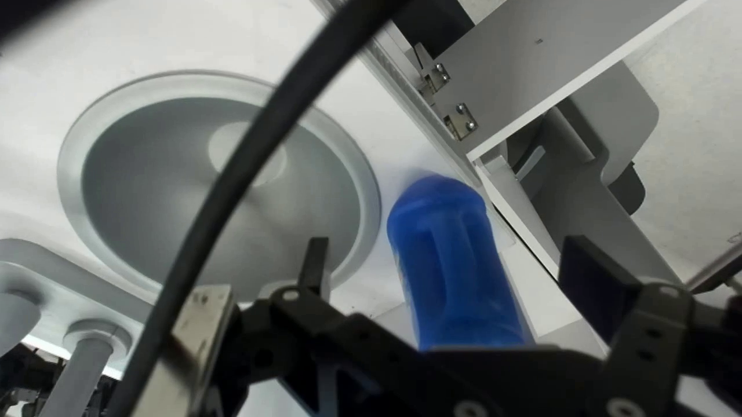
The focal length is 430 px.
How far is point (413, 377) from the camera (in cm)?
7.7
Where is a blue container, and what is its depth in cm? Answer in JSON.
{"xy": [462, 303], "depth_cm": 15.8}
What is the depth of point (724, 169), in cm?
134.6
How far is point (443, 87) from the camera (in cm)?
41.6
